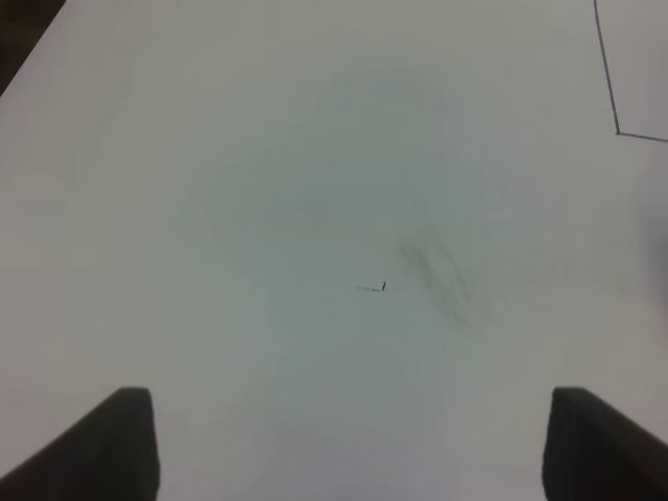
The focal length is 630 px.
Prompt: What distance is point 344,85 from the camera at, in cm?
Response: Measured from the camera, point 344,85 is 50.4 centimetres away.

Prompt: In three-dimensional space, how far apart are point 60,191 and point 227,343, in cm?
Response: The distance of point 60,191 from point 227,343 is about 16.3 centimetres.

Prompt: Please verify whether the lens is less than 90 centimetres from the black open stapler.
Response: I don't see any black open stapler in this image.

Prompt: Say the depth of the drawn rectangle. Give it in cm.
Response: In camera coordinates, the drawn rectangle has a depth of 52.3 centimetres.

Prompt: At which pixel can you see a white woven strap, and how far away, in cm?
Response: No white woven strap in view, so I can't say.

